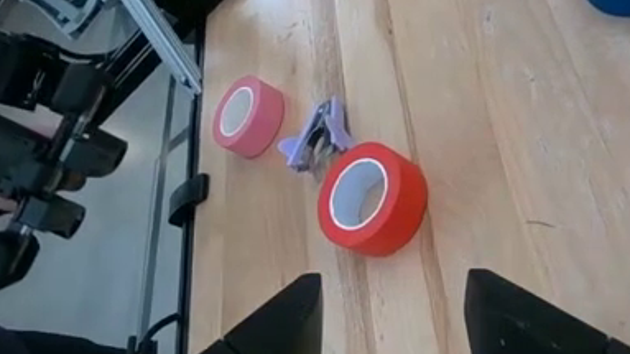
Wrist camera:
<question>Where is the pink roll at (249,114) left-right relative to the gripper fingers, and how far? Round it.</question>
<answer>Left: 8 cm.</answer>
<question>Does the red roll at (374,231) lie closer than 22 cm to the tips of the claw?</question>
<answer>Yes.</answer>
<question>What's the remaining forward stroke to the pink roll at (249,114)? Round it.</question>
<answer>Approx. 31 cm.</answer>
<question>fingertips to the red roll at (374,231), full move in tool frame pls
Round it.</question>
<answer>Right: 1 cm; down: 6 cm; forward: 16 cm.</answer>
